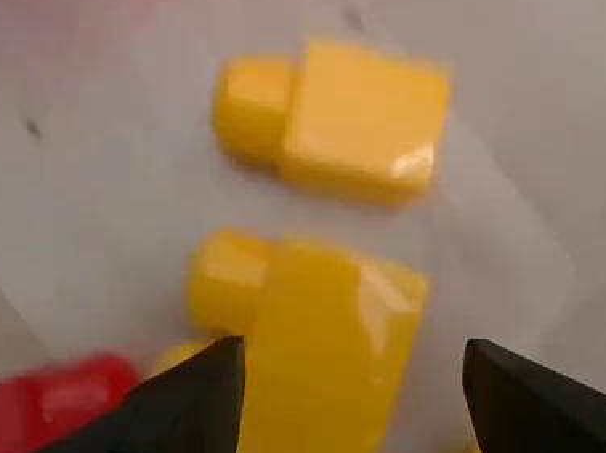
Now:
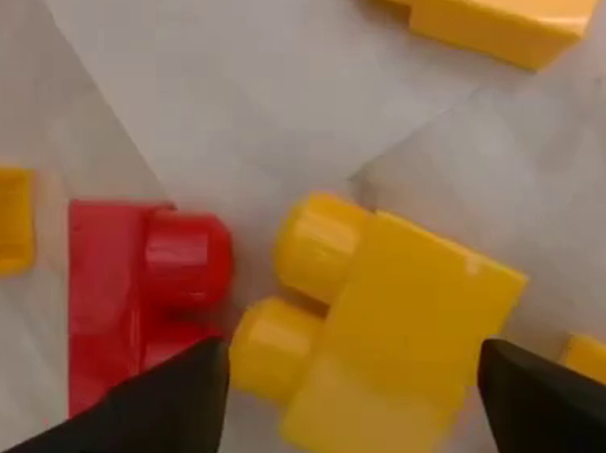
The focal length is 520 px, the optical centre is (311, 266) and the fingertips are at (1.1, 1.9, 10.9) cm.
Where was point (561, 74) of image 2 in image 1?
[418, 209]
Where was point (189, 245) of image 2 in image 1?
[84, 387]
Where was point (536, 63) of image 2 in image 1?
[394, 208]
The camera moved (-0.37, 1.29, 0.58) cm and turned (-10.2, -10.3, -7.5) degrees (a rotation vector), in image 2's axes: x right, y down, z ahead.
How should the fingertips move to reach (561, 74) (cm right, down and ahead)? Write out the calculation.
Same point in image 1: (418, 209)
Lens distortion: small
Without the rotation = (418, 209) rotated by (10.2, 10.3, 7.5) degrees = (540, 129)
Disparity in y = 129 − 74 = 55 px
Pixels from centre = 129 − 266 = -137 px
Depth = (focal length × move down − pixels from centre × move ahead) / disparity = (520 × 1.29 − (-137) × 0.58) / 55 = (670.8 − (-79.46)) / 55 = 750.26 / 55 = 13.6 cm
Right of the camera = (x − centre x) × depth / focal length = (561 − 311) × 13.6 / 520 = 6.5 cm
Down from the camera = (y − centre y) × depth / focal length = (74 − 266) × 13.6 / 520 = -5.0 cm
From the fingertips = (right, down, depth) − fingertips = (6.5, -5.0, 13.6) − (1.1, 1.9, 10.9) = (5.4, -6.9, 2.7) cm
Would closing now pinch that exact spot? no
